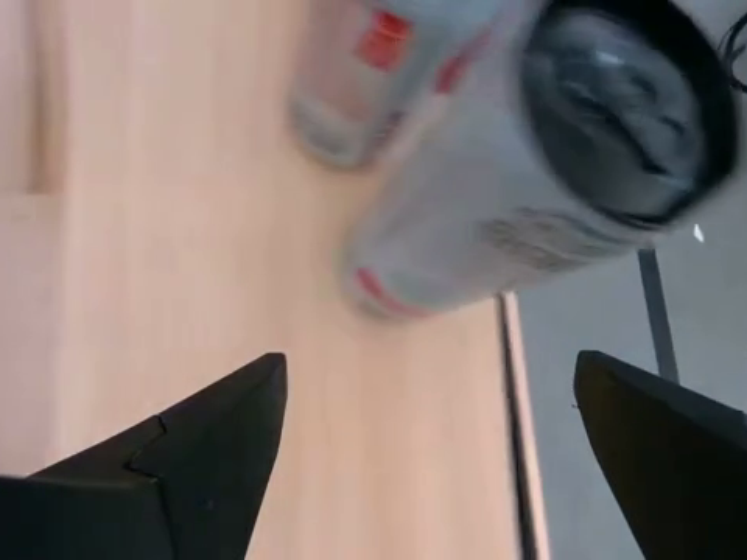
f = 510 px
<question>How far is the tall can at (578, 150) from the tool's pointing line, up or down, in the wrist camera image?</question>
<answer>up: 4.6 cm</answer>
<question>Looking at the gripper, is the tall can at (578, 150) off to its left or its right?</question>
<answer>right</answer>
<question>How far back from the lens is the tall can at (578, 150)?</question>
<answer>about 9.4 cm</answer>
